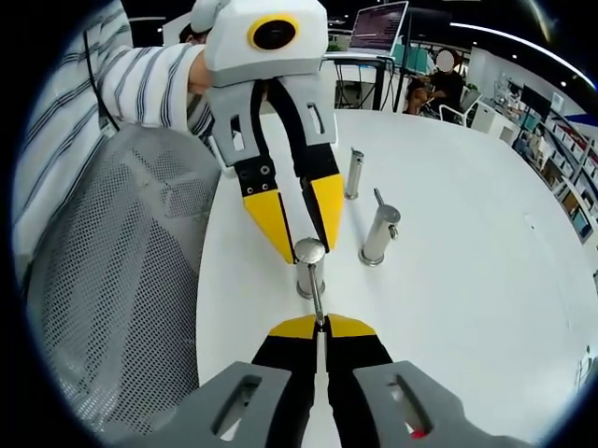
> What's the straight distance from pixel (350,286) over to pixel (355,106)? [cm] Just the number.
259
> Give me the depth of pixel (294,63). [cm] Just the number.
9
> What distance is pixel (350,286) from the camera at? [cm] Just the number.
18
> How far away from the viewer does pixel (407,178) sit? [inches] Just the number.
11
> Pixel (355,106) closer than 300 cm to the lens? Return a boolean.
True
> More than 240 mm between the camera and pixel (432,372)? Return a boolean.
False
